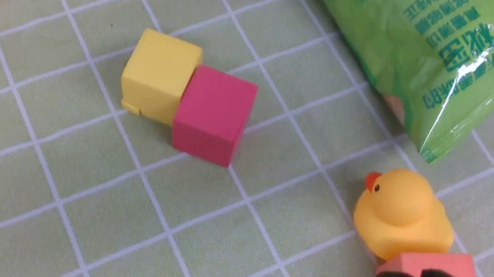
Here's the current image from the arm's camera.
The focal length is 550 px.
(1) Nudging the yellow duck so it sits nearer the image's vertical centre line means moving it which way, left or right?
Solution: Left.
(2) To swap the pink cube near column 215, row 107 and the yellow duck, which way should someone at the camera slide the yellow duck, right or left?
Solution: Left.
